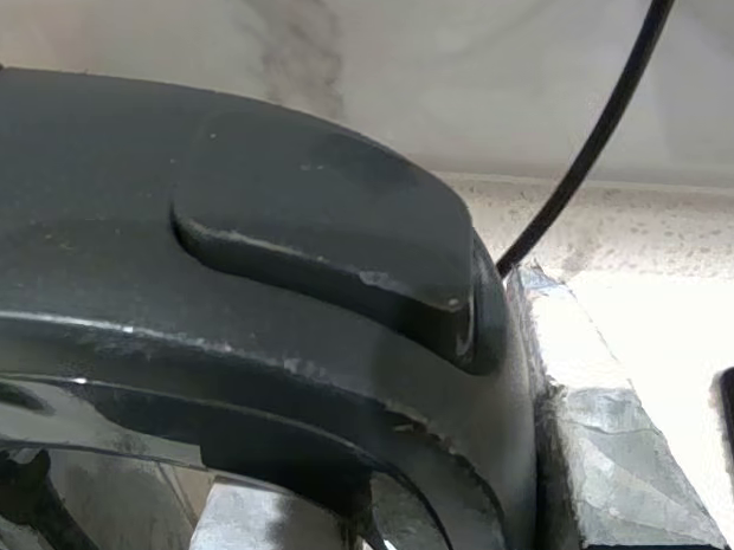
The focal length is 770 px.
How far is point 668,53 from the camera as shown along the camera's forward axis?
0.297m

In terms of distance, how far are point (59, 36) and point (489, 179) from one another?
18.7 centimetres

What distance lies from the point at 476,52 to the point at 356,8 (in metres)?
0.048

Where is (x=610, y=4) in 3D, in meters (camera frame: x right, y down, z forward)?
(0.087, -0.097, 0.285)

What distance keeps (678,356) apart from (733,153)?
9.0 cm

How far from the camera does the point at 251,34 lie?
305 millimetres

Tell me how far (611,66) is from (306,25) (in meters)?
0.118

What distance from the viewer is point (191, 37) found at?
30.7cm

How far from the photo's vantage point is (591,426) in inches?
3.50

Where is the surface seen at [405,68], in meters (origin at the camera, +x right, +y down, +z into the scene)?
(0.015, -0.081, 0.310)

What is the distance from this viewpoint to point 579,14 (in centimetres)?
28.9

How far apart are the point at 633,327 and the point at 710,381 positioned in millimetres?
41

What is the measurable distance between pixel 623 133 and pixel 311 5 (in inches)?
5.33

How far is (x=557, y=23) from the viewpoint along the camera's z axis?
0.958 feet

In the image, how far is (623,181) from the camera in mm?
343

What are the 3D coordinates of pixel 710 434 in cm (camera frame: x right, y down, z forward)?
(14.4, 6.7, 31.9)

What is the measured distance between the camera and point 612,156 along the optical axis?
33.2 centimetres

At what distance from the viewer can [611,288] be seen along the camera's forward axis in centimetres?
37.0
